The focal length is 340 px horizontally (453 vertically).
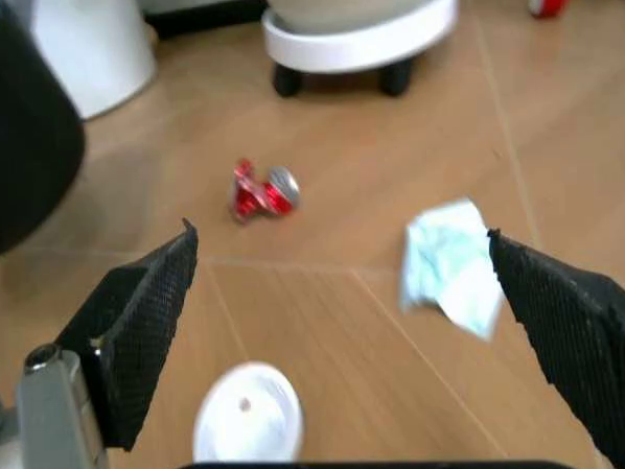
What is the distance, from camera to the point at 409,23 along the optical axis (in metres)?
0.581

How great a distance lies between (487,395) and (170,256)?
29.7cm

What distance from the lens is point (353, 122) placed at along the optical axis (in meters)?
0.618

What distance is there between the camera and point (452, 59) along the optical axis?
2.291ft

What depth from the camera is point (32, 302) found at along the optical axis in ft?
1.579

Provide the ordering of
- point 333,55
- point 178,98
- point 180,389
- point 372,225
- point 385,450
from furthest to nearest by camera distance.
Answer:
point 178,98 > point 333,55 > point 372,225 > point 180,389 > point 385,450

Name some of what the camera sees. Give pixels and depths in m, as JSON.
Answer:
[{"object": "white round lid", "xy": [250, 426], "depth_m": 0.307}, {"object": "crumpled tissue", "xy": [450, 265], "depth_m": 0.370}]

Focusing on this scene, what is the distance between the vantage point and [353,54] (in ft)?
1.925

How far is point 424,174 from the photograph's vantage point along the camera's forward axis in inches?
19.36

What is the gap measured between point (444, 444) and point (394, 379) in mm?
59

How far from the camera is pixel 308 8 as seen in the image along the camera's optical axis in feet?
1.926

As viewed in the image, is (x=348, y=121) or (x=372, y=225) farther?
(x=348, y=121)

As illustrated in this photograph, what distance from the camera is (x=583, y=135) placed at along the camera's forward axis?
48.3 centimetres

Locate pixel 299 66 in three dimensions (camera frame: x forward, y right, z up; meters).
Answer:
(0.629, -0.024, 0.236)

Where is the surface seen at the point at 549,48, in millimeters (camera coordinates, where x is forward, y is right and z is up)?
(651, 458, 270)

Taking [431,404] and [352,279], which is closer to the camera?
[431,404]

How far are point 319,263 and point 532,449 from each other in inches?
9.87

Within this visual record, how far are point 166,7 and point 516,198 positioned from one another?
1230 mm
